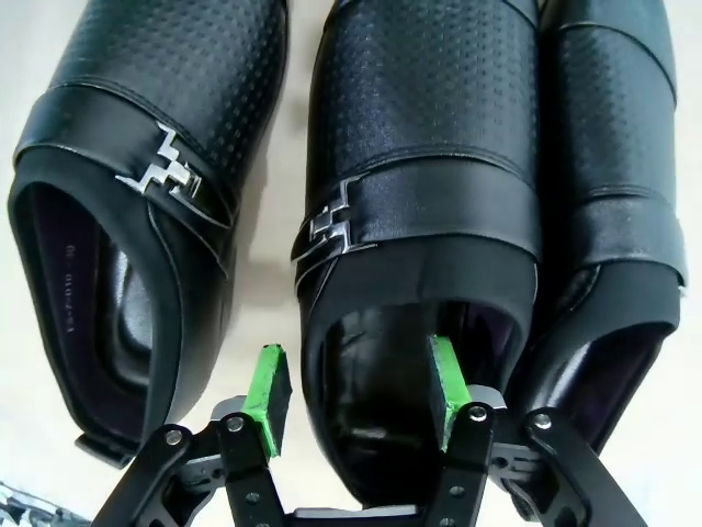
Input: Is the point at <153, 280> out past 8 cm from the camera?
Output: Yes
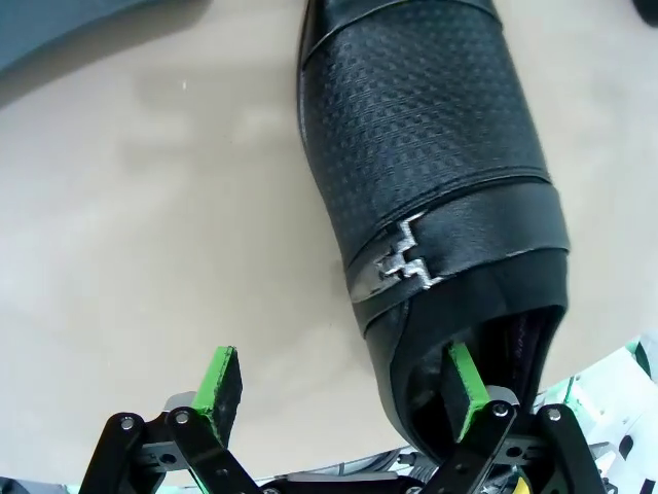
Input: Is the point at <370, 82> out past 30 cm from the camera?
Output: No
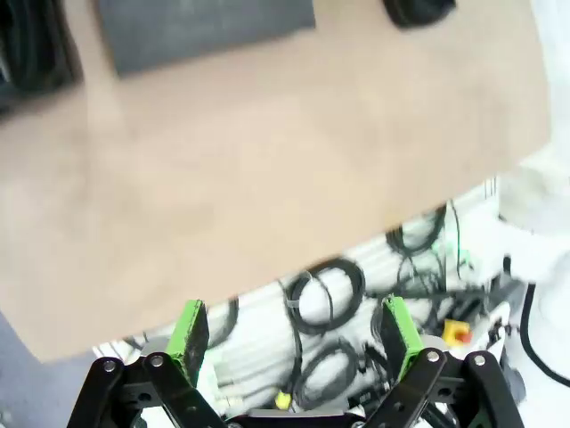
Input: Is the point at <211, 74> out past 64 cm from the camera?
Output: No
